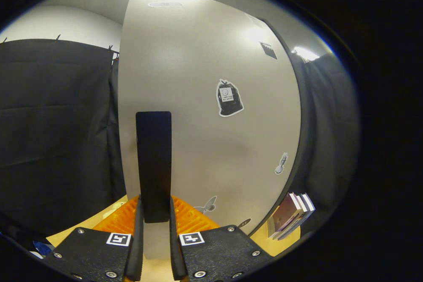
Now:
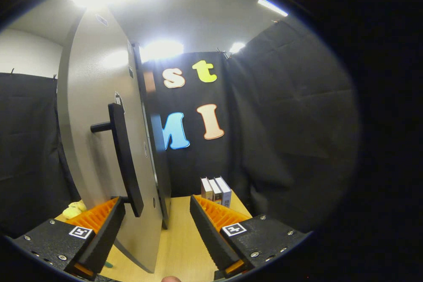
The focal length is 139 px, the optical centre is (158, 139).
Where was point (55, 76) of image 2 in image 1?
[111, 48]
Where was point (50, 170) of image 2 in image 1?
[96, 152]
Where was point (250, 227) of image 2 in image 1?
on the gripper
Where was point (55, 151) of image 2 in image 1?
[103, 131]
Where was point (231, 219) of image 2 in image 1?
on the gripper
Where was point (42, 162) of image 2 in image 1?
[87, 142]
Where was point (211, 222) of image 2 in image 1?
on the gripper
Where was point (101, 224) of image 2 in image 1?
on the gripper
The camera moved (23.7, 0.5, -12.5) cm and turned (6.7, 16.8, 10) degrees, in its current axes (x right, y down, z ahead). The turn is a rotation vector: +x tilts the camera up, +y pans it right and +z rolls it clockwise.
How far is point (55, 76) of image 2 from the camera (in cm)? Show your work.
Same point in image 1: (111, 48)
Lens distortion: too large to triangulate
Estimated depth ≈ 110.5 cm
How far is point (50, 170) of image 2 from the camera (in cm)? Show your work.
Same point in image 1: (96, 152)
Lens distortion: too large to triangulate
Estimated depth ≈ 88.4 cm
